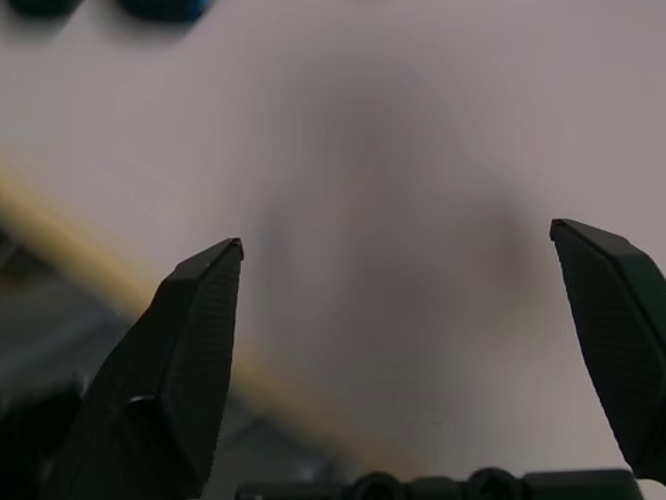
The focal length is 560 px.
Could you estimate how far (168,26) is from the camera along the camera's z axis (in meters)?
0.254

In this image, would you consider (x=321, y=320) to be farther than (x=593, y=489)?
Yes

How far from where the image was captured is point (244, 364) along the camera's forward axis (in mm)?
206

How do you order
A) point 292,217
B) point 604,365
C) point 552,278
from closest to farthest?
point 604,365 < point 552,278 < point 292,217

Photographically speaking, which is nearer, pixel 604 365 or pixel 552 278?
pixel 604 365

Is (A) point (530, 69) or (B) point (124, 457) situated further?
(A) point (530, 69)

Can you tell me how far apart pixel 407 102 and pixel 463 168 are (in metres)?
0.035

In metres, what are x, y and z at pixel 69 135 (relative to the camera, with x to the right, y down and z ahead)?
(-0.124, -0.054, 0.263)

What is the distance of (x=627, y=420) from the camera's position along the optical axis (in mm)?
91

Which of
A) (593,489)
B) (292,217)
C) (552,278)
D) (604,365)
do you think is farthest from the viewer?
(292,217)

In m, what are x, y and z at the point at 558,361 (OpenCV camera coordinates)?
(0.069, 0.034, 0.168)

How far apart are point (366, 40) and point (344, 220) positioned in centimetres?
7.4

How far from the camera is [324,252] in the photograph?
203mm

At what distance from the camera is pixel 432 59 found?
0.666 feet

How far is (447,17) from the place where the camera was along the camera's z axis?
20.4 centimetres

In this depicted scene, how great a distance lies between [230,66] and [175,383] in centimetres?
18.2

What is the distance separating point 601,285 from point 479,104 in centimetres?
10.8

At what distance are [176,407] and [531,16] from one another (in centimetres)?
17.9

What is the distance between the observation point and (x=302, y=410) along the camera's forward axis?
19.5cm

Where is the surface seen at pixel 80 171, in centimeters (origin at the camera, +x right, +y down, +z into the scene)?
(-11.5, -3.6, 25.5)

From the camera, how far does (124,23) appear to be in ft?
0.868

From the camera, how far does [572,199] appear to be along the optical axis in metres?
0.176

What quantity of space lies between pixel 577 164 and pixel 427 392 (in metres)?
0.089
